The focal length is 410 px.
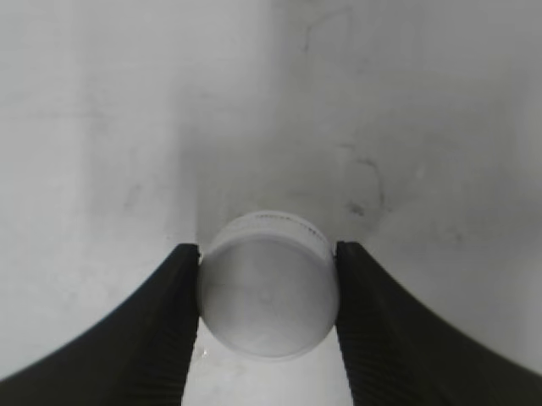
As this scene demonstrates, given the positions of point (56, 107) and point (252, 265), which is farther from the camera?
point (56, 107)

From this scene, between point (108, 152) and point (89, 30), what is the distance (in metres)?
0.035

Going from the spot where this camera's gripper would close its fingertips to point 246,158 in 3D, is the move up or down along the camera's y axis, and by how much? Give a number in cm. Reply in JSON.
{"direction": "up", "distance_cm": 3.4}

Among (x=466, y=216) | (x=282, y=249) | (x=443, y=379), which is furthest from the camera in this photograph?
(x=466, y=216)

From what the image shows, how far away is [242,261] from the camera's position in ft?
0.343

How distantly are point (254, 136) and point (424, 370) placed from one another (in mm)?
79

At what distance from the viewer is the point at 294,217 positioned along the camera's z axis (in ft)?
0.386

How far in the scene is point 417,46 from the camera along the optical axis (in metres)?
0.113

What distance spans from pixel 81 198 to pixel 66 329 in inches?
1.93

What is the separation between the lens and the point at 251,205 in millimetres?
128

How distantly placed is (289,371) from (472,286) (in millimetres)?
66

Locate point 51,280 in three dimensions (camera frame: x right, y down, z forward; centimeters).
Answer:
(-7.5, 3.1, 14.1)

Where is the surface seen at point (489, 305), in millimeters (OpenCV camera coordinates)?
(67, 37, 129)

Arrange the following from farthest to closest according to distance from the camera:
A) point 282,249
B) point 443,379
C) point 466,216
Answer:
point 466,216
point 282,249
point 443,379

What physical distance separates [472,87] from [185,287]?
0.093 meters

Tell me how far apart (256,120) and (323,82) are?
0.022 m

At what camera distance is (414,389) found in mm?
62

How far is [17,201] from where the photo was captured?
135 millimetres

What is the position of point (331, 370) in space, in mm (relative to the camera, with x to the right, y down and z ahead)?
(20, 61, 140)

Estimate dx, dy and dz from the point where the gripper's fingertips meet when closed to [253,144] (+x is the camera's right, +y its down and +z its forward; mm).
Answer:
(-5, -38, 3)

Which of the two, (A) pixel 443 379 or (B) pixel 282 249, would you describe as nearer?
(A) pixel 443 379

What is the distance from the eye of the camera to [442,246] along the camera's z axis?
126 mm

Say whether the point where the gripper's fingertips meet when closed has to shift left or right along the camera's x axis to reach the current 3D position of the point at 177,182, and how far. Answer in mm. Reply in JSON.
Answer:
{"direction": "left", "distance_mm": 28}

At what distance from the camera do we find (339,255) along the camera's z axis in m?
0.111

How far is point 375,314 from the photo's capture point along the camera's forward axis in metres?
0.083

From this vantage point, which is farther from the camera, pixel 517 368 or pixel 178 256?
pixel 178 256

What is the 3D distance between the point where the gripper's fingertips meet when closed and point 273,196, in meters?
0.023
